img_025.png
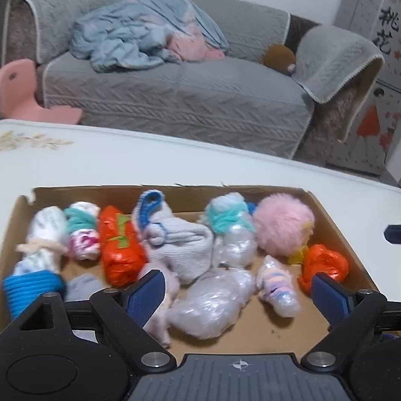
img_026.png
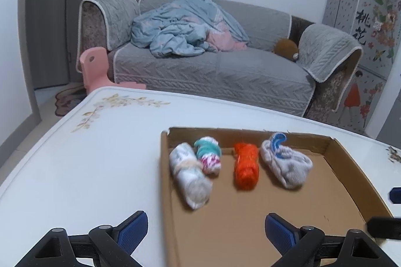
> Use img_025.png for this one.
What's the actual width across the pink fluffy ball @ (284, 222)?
2.6 in.
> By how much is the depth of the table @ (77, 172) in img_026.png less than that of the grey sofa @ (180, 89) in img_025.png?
27.7 in.
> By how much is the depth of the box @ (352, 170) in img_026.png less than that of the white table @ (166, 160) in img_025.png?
2.8 in.
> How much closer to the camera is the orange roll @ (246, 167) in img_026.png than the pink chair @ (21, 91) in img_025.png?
17.8 in.
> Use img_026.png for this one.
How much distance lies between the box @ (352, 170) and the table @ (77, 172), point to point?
18.3 in.
